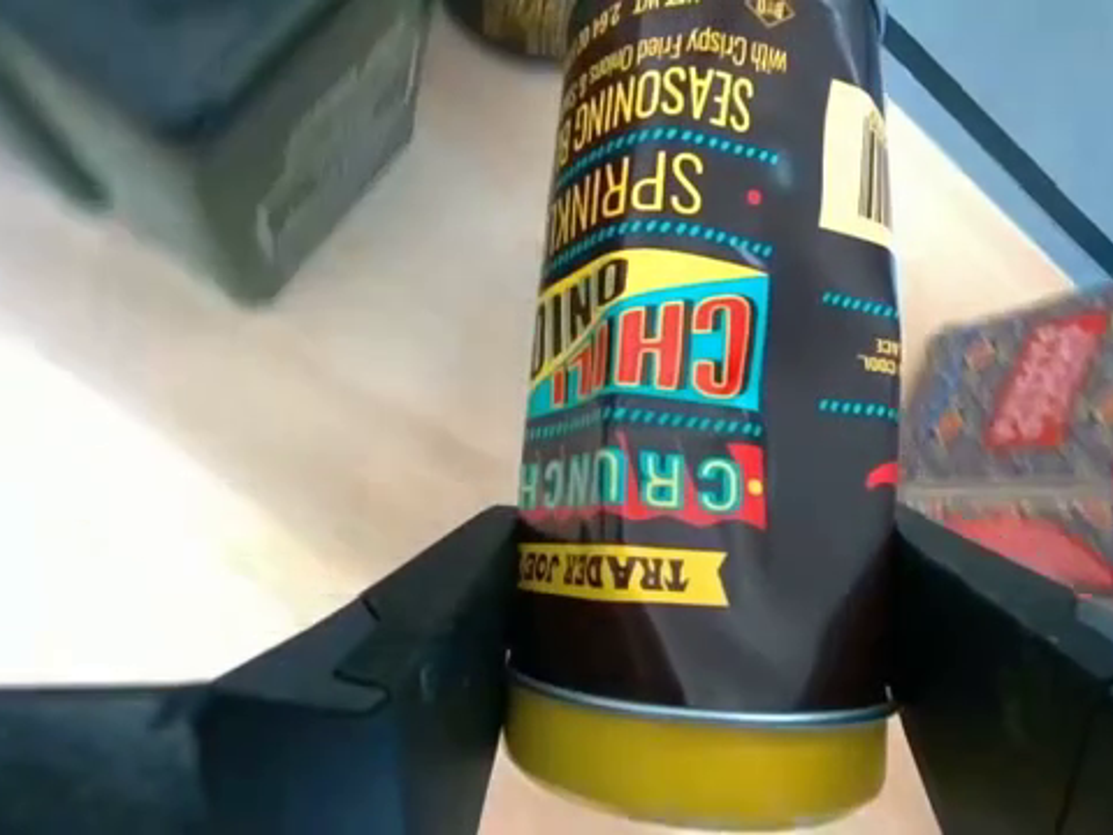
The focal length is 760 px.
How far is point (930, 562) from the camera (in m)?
0.084
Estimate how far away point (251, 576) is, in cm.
15.3
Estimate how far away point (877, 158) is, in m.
0.100
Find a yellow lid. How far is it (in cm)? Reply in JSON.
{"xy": [678, 773], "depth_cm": 7.8}
